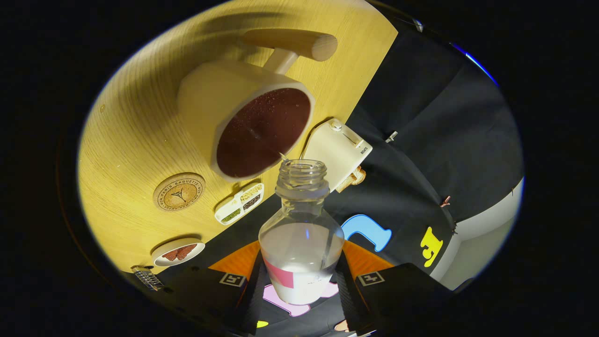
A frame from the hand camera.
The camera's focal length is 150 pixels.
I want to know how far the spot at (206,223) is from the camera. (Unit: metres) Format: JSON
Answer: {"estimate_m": 0.310}
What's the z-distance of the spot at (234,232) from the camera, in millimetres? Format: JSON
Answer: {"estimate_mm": 537}
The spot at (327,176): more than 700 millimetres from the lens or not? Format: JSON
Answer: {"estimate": false}
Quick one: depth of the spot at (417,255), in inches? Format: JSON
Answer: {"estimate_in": 25.3}
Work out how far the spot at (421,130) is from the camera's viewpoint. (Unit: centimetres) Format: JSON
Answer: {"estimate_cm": 76.2}
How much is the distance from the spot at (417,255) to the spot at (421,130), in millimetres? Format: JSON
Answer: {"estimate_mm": 949}
